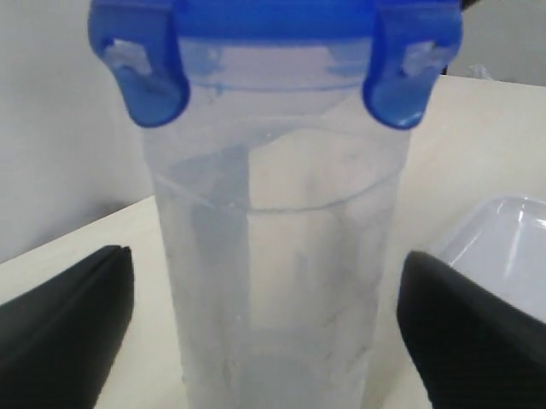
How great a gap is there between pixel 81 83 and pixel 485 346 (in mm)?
323

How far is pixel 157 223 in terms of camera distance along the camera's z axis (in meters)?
0.347

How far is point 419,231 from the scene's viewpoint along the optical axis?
323 mm

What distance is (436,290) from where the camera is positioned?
3.69 inches

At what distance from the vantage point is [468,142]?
0.495 meters

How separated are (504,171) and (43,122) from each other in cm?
41.4

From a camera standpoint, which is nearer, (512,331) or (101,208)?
(512,331)

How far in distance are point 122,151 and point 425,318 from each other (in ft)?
1.046

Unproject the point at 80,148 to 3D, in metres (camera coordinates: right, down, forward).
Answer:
(-0.151, -0.029, 0.334)

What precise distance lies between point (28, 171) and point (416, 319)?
0.296 meters

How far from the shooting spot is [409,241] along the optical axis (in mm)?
311

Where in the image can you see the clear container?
(273, 256)

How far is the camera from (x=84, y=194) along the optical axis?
348mm

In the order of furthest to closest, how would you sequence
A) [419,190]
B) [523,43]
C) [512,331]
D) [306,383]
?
[523,43] → [419,190] → [306,383] → [512,331]

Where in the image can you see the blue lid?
[273, 20]

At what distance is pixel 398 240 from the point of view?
313 mm

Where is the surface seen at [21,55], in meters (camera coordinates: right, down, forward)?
(-0.167, -0.087, 0.284)

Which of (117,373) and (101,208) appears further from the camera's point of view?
(101,208)

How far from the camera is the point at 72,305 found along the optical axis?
8.0cm
